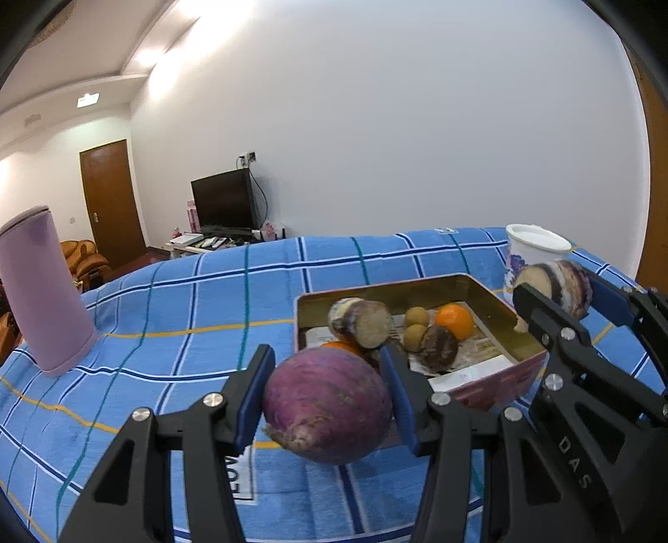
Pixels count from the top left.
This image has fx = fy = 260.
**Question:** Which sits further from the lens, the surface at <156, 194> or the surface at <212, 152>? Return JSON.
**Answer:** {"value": "surface at <156, 194>"}

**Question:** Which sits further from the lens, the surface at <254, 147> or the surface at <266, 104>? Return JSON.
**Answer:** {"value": "surface at <254, 147>"}

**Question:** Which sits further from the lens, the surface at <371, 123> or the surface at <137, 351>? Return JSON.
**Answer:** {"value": "surface at <371, 123>"}

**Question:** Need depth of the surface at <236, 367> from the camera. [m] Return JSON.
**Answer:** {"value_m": 0.23}

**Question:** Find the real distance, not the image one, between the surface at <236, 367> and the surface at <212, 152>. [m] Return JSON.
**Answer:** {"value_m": 2.21}

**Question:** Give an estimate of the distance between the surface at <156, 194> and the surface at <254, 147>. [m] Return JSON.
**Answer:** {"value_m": 2.15}

